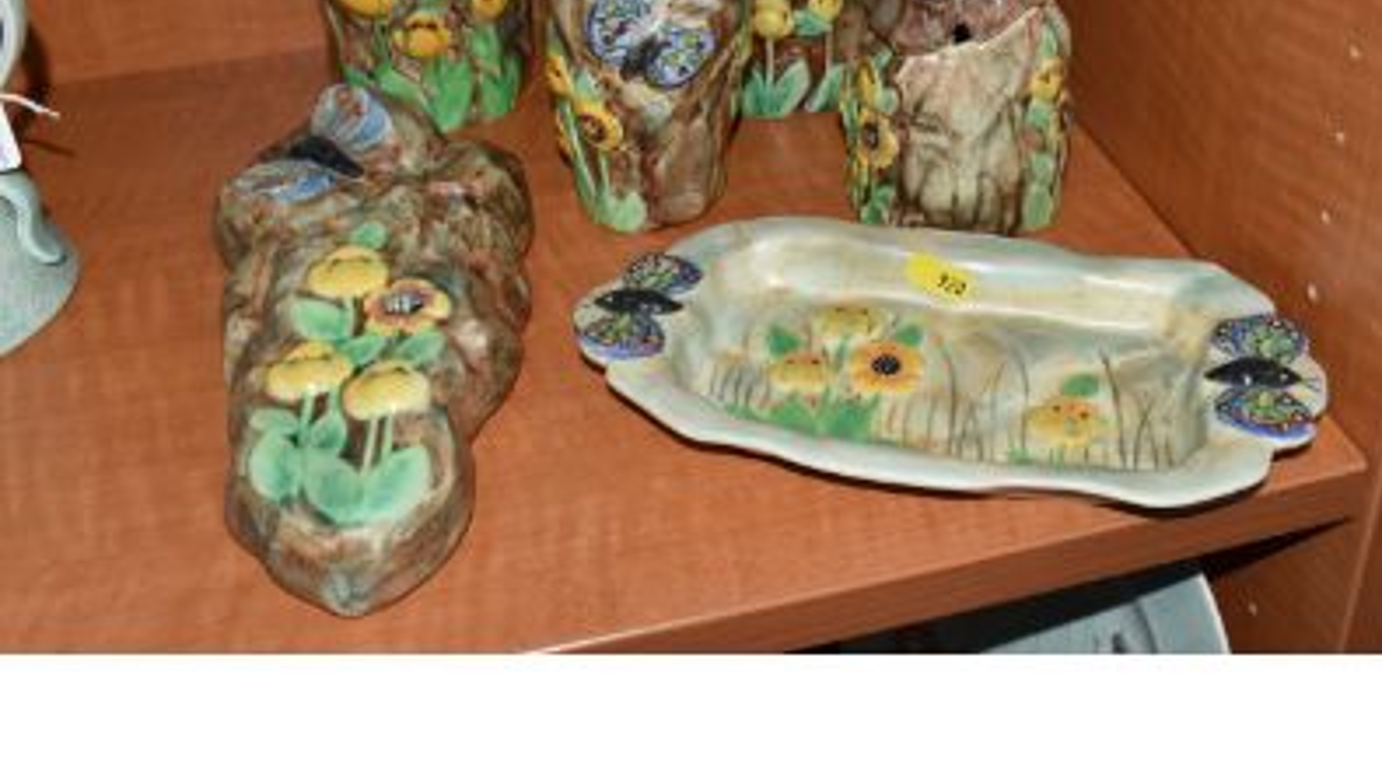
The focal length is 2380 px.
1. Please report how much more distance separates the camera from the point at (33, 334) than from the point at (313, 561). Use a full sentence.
The depth gap between the point at (313, 561) and the farther point at (33, 334) is 123 mm.
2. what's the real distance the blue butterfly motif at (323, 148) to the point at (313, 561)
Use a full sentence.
Between the blue butterfly motif at (323, 148) and the point at (313, 561), the distance is 193 mm.
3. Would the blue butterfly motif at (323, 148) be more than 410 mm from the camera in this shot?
Yes.
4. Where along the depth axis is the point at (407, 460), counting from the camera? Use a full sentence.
The range from the camera to the point at (407, 460) is 769 mm.
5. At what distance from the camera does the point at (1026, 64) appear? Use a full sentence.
From the lens, the point at (1026, 64) is about 882 mm away.
